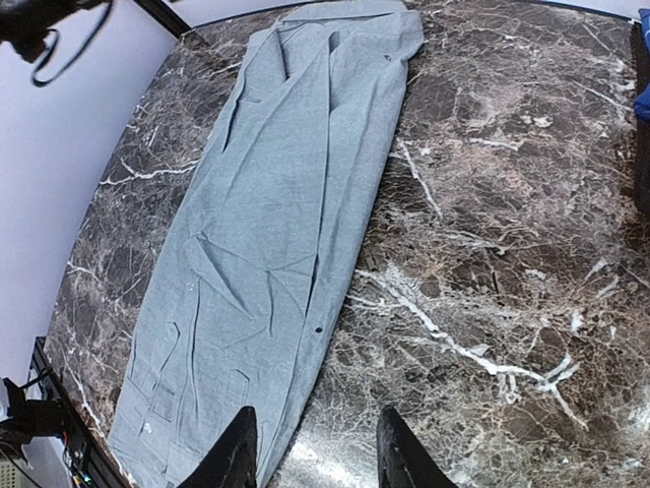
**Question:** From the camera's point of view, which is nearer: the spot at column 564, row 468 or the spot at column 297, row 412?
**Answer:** spot at column 564, row 468

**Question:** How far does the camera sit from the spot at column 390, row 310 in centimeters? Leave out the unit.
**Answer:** 25.9

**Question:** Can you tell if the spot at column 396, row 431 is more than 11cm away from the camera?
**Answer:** no

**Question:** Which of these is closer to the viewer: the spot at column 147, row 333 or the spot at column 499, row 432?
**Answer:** spot at column 499, row 432

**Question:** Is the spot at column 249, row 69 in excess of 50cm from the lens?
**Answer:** no

